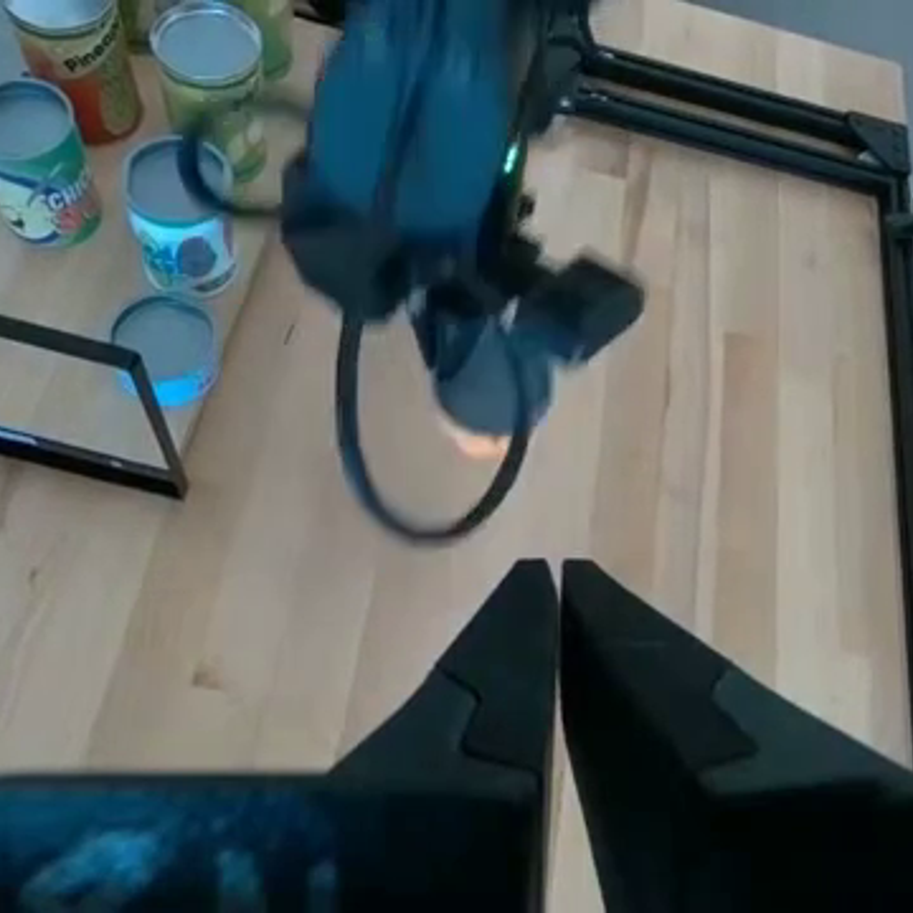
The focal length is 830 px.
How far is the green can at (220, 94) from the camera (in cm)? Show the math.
Real size ≈ 5.4 cm
Edge pixels: (167, 96), (255, 94)
Size in the image = sqrt((255 - 167)^2 + (96 - 94)^2) = 88 px
Distance = focal length * real size / size in the image = 830 * 5.4 / 88 = 50.9 cm
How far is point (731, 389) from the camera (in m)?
0.65
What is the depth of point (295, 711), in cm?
50.1
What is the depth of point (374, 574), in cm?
54.2
